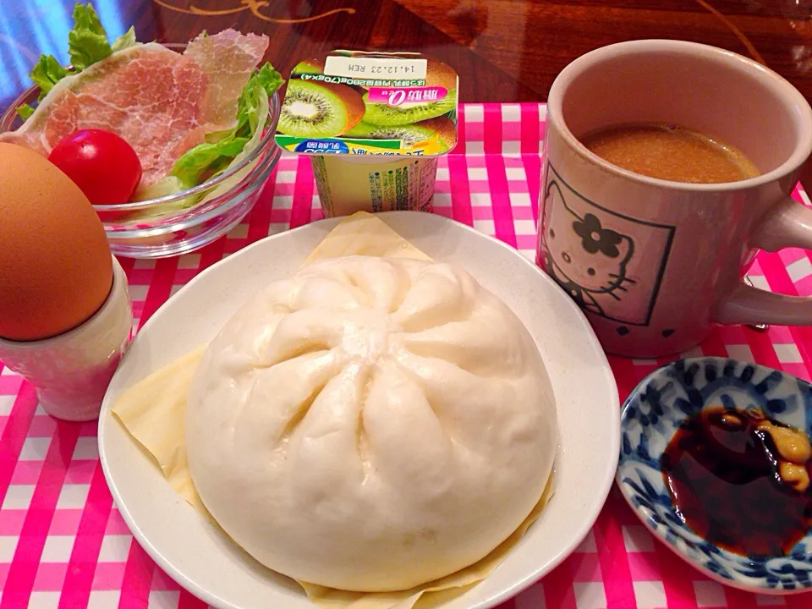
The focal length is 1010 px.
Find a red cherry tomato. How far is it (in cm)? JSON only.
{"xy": [99, 165], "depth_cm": 36.9}
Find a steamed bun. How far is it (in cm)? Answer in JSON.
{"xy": [371, 424], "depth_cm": 27.8}
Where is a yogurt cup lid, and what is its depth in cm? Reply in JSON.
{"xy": [370, 106], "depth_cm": 37.5}
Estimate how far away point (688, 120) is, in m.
0.343
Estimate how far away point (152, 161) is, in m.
0.398
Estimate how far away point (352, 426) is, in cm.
27.8
